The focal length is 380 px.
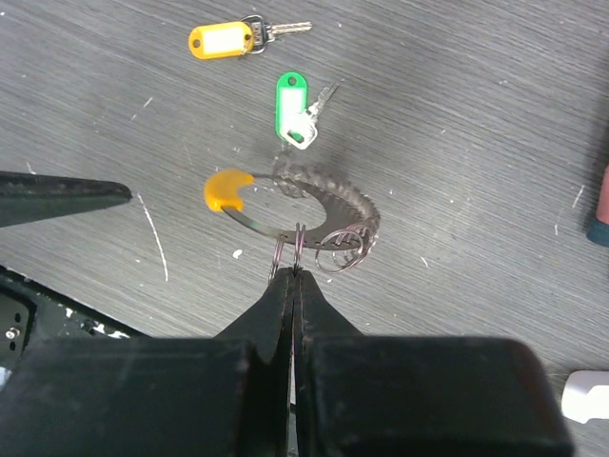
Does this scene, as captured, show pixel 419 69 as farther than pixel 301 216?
No

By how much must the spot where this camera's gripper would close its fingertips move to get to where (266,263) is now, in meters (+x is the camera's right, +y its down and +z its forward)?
(-0.025, 0.007, 0.161)

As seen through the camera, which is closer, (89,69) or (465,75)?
(465,75)

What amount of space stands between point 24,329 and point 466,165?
16.58 inches

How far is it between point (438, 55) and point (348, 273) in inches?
6.69

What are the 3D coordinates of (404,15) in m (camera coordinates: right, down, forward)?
(0.070, -0.145, 0.247)

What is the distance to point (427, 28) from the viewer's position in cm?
24.7

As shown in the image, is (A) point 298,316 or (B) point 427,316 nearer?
(A) point 298,316

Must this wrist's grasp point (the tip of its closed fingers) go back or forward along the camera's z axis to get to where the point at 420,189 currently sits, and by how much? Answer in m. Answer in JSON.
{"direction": "forward", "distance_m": 0.127}

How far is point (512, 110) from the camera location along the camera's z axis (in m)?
0.253

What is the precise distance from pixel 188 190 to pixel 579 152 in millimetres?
287

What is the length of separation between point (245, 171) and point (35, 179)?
0.577 feet

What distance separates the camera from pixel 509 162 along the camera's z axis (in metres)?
0.262

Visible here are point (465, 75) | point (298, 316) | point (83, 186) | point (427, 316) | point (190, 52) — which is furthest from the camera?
point (427, 316)

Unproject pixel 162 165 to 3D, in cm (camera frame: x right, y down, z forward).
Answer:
(-11.1, -5.5, 30.1)

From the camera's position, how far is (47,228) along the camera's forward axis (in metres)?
0.334

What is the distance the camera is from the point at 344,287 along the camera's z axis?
0.306m

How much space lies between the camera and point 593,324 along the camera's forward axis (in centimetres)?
28.4

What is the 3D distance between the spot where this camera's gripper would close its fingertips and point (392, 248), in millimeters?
160

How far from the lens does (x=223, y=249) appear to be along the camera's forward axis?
1.028ft

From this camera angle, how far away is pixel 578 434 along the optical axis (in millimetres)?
311

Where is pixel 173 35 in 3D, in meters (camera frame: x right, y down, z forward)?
(-0.092, -0.145, 0.272)

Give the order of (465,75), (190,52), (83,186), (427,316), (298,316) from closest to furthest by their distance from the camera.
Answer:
(298,316), (83,186), (465,75), (190,52), (427,316)

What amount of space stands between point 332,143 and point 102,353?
0.846 feet

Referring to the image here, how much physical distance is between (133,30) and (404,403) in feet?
1.060

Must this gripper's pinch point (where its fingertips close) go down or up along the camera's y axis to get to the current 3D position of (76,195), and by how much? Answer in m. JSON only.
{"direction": "up", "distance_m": 0.031}

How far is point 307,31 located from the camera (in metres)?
0.258
